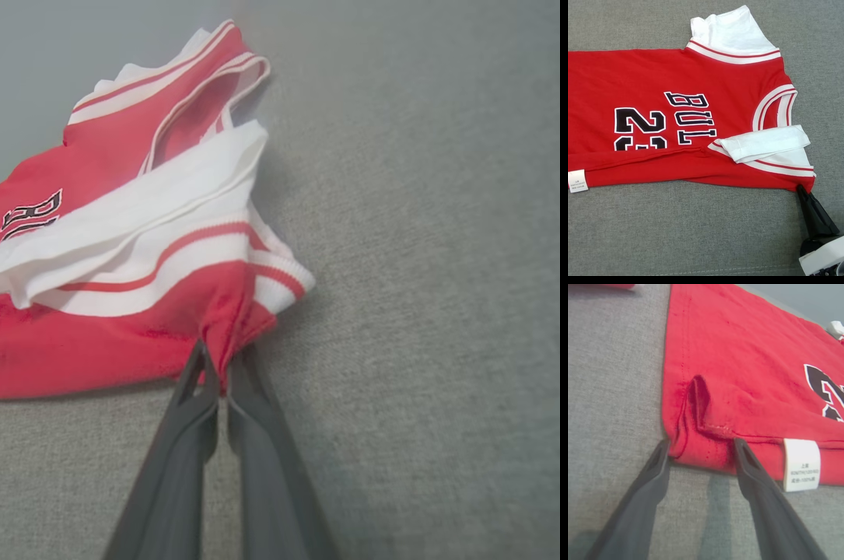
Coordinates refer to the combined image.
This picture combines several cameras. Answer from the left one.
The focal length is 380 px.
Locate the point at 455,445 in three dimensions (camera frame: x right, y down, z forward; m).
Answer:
(0.036, 0.034, 0.083)

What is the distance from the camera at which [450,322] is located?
0.096 meters

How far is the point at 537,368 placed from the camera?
8.5 cm

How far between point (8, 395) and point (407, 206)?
0.167 m

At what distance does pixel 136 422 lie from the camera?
0.369 ft

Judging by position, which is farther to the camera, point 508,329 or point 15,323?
point 15,323

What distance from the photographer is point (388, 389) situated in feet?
0.304

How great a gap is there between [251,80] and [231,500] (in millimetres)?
184

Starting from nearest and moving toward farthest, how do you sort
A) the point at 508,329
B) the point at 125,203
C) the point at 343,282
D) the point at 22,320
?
the point at 508,329 < the point at 343,282 < the point at 125,203 < the point at 22,320

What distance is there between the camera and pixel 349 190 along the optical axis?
0.424 feet

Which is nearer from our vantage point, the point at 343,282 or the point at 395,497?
the point at 395,497

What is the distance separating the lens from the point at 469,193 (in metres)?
0.112

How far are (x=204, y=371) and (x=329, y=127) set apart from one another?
107 millimetres

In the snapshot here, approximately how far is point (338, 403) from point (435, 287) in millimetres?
38

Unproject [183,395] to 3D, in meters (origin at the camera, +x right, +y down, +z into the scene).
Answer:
(-0.020, 0.025, 0.078)

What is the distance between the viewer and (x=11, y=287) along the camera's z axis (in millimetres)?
143

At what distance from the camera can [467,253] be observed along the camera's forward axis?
103mm

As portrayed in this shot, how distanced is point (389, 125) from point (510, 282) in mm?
70

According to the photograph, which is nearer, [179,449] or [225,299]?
[179,449]

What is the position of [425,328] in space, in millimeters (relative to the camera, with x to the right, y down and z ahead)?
(34, 12, 97)

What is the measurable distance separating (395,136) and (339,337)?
0.072 m

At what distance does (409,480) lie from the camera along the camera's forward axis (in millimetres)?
82

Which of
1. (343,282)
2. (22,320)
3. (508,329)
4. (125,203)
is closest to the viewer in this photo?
(508,329)
